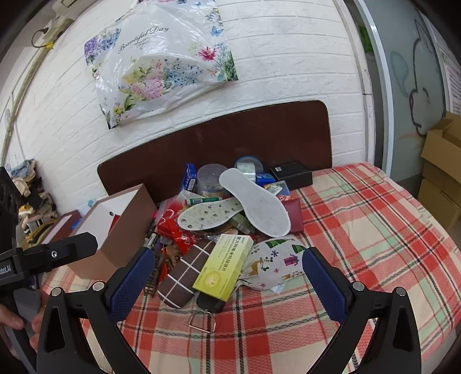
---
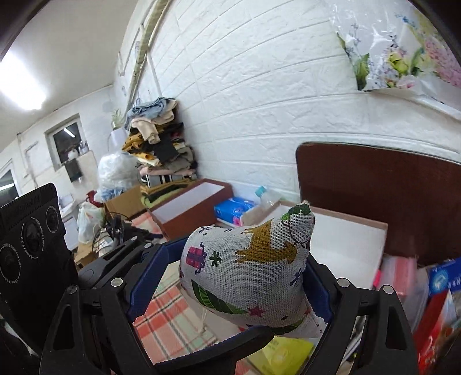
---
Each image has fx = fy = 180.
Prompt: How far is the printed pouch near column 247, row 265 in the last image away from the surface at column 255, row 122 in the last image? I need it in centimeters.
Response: 41

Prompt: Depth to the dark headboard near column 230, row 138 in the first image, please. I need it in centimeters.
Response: 51

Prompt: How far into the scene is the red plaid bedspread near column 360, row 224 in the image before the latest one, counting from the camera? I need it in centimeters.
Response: 31

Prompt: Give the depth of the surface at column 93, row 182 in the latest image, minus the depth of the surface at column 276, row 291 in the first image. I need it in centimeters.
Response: 137

